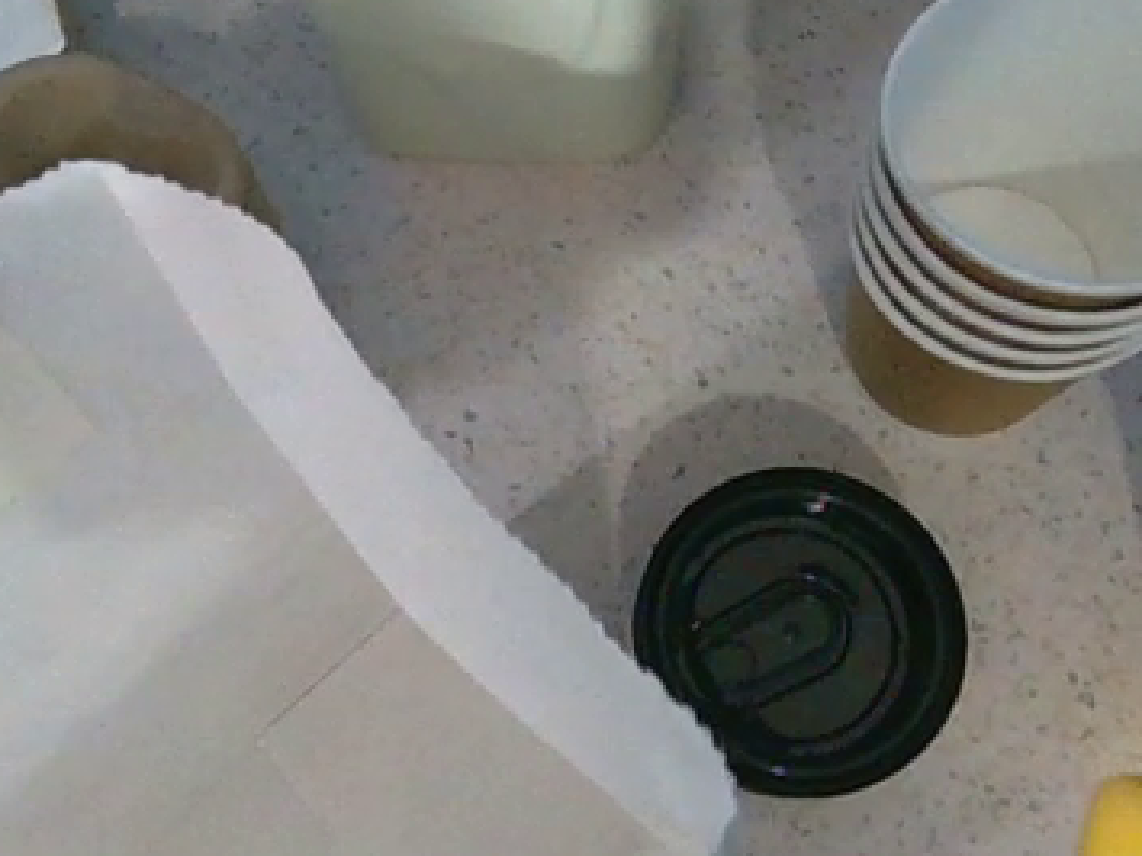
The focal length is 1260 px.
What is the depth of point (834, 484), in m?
0.356
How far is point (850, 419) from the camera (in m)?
0.410
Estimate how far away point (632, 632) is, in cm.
39.1
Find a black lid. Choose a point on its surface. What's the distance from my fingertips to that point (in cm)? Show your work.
Where the fingertips would meet: at (509, 844), depth ≈ 9.3 cm
Black lid: at (796, 603), depth ≈ 36.2 cm
Ahead = object depth − fingertip depth = 36.2 − 9.3 = 26.9 cm
Right of the fingertips ≈ 8.7 cm
Down from the fingertips ≈ 3.1 cm
Straight-line distance = √(ahead² + right² + down²) = √(26.9² + 8.7² + 3.1²) = 28.4 cm
